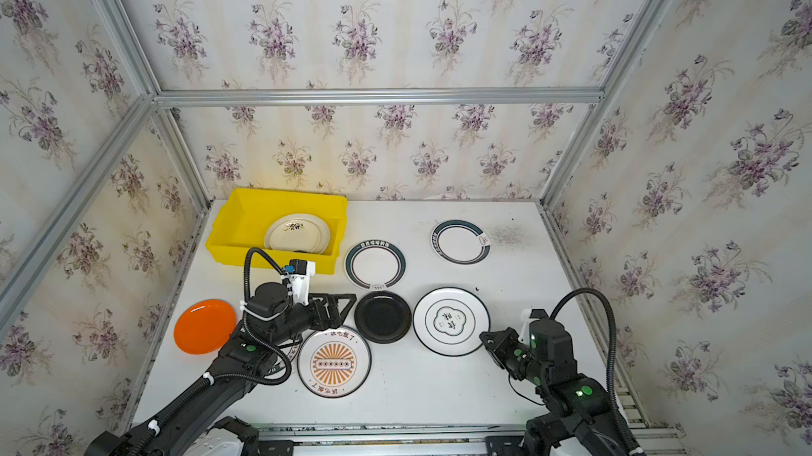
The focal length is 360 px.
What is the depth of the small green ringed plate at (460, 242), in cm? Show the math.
Opposite edges: (430, 242), (490, 242)
True size ≈ 18.9 cm
Size in the image = 490 - 430 = 60 px
Depth = focal length × true size / size in the image = 360 × 18.9 / 60 = 113.4 cm
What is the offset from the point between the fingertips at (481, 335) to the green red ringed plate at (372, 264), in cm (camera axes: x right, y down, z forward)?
-24.5, -14.4, 24.4
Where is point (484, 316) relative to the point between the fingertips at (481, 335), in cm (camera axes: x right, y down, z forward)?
1.3, -3.7, 2.3
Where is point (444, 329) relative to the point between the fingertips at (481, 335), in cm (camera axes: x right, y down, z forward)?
-7.9, -0.6, 3.0
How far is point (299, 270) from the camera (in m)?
0.723
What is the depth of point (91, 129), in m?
0.761
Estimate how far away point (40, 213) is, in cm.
64.9
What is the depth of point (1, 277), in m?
0.572
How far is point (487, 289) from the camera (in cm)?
101.9
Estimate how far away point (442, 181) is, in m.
1.240
